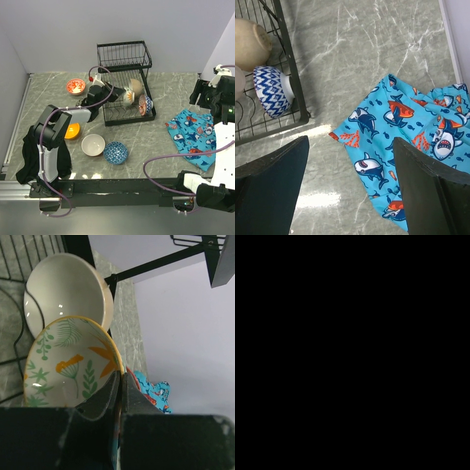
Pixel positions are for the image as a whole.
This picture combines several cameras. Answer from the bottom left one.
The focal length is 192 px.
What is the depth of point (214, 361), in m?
0.63
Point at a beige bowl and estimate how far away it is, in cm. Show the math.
Location: (65, 289)
Edge pixels: (24, 297), (110, 289)
Size in the image = sqrt((110 - 24)**2 + (297 - 289)**2) = 86 px
Physical size ~ 11.0 cm
Depth = focal length * physical size / size in the image = 192 * 11.0 / 86 = 24.6 cm
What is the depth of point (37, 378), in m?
0.18
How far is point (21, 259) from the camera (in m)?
0.26
